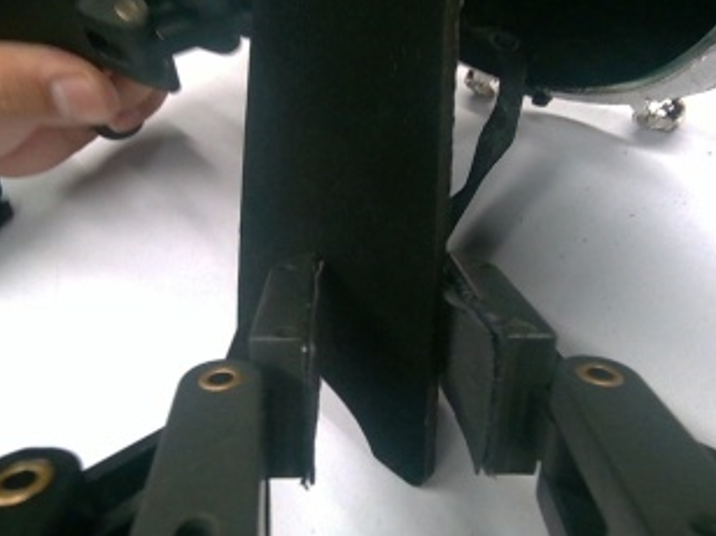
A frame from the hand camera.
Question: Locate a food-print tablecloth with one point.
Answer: not found

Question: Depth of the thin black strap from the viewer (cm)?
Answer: 14.5cm

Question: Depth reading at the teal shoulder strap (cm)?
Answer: not found

